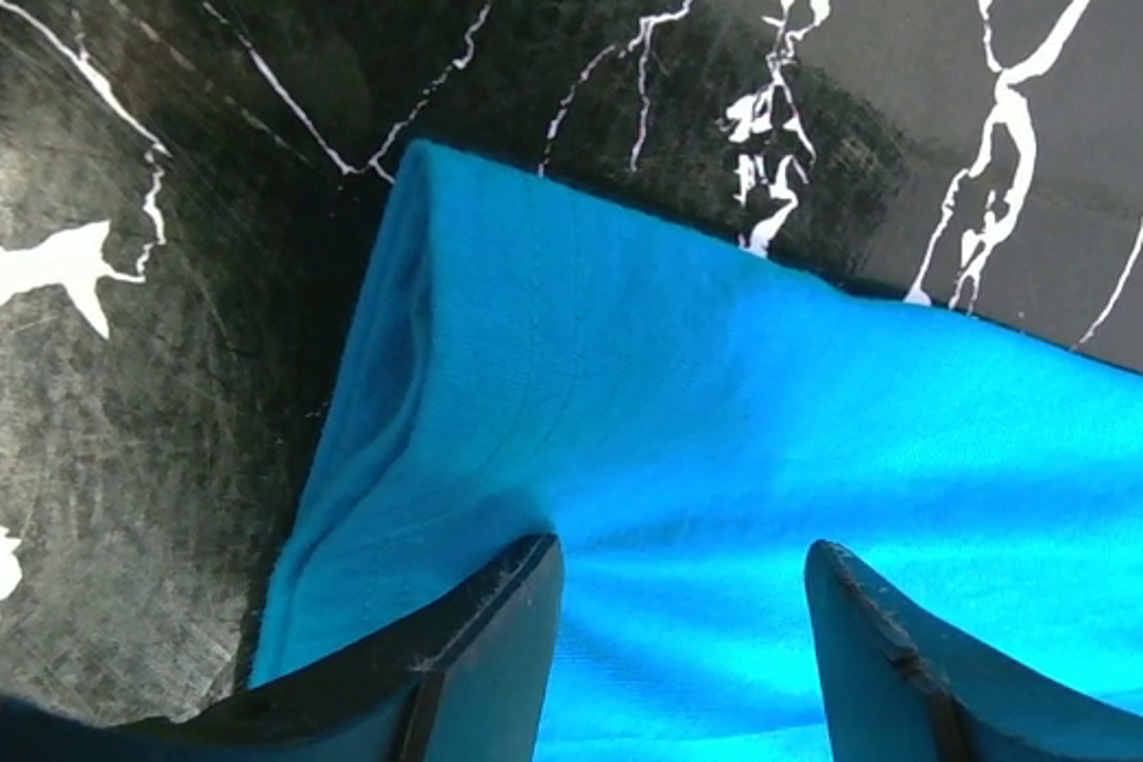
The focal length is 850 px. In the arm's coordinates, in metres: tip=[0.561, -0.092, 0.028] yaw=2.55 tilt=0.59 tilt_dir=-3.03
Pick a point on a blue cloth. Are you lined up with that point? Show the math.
Blue cloth: pixel (576, 367)
Going straight down, the gripper lands at: (652, 523)
Error right in the picture ≈ -0.015 m
Error up in the picture ≈ 0.035 m
Picture right, in the arm's axes = (cos(yaw), sin(yaw)) = (cos(2.55), sin(2.55)) = (-0.830, 0.558)
Picture up, in the arm's axes = (-sin(yaw), cos(yaw)) = (-0.558, -0.830)
Move = error right * picture right + error up * picture up = -0.015 * (-0.830, 0.558) + 0.035 * (-0.558, -0.830) = (-0.007, -0.037) m
New position = tip + move = (0.561, -0.092) + (-0.007, -0.037) = (0.554, -0.129) m
Distance to move = sqrt((-0.007)^2 + (-0.037)^2) = 0.038 m
Lined up (within 0.02 m)? 0.038 >= 0.02, so no
